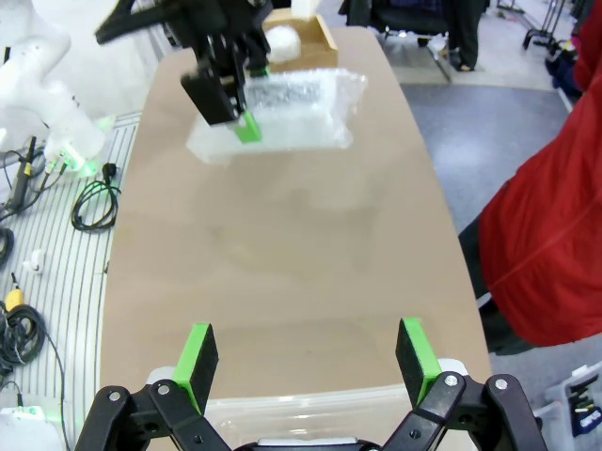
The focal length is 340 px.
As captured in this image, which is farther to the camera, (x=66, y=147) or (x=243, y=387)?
(x=66, y=147)

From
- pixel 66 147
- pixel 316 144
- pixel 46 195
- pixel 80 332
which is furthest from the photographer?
pixel 46 195

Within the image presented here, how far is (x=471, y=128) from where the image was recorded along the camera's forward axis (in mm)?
1836

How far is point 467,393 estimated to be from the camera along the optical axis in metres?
0.089

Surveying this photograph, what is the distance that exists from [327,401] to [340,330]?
12.5cm

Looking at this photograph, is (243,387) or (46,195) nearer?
(243,387)

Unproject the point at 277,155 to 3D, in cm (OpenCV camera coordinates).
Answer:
(-4.3, -14.4, 62.5)

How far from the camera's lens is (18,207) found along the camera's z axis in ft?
2.504

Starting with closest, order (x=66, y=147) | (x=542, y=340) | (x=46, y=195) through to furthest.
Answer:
(x=542, y=340) → (x=66, y=147) → (x=46, y=195)

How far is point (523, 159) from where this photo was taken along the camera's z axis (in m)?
1.716

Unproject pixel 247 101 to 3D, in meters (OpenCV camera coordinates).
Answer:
(-0.054, -0.133, 0.328)

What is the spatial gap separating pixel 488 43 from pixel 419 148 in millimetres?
2650

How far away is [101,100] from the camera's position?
5.801 ft

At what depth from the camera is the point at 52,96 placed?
0.624 meters

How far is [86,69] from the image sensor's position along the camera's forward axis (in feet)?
5.047

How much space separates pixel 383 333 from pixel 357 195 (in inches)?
9.17

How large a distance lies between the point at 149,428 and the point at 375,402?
0.343 meters

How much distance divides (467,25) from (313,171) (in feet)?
6.746

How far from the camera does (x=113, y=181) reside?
2.618 ft

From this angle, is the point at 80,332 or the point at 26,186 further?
the point at 26,186

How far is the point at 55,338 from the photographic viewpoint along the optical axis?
0.613 meters

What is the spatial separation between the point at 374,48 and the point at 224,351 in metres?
0.782

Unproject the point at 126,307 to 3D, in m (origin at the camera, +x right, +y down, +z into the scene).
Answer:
(-0.286, 0.122, 0.501)
